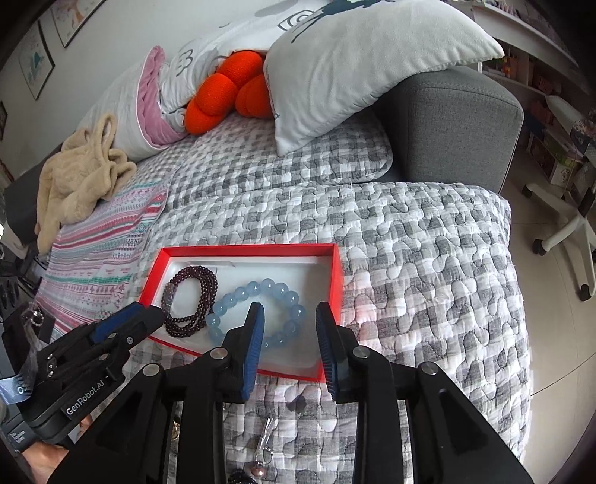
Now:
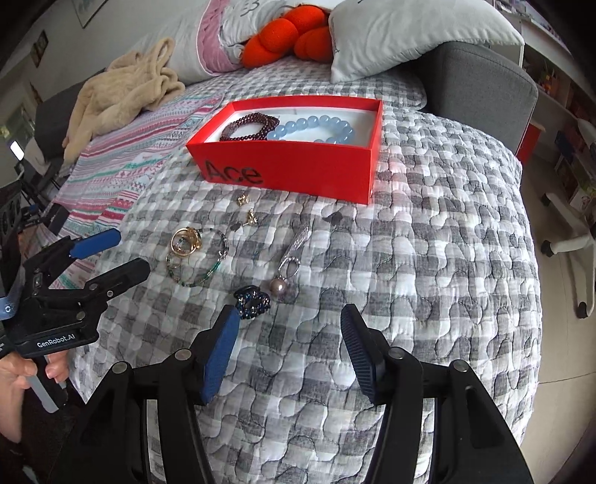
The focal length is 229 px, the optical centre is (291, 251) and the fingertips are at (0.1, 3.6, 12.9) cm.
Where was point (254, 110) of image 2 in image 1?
[189, 260]
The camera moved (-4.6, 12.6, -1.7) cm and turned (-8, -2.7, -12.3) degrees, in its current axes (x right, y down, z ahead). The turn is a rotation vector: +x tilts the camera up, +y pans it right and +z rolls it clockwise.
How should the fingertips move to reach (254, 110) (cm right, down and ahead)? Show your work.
Match in image 1: (189, 260)
Lens distortion: too large to triangulate
Depth by eye ~ 23.4 cm
Right of the camera ~ -4.4 cm
Down from the camera ~ -16.9 cm
From the fingertips = (right, down, depth) - fingertips = (-4.4, -16.9, 23.4) - (0.1, 3.6, 12.9) = (-4.5, -20.5, 10.5) cm
If I closed now, would that point be between the fingertips? no
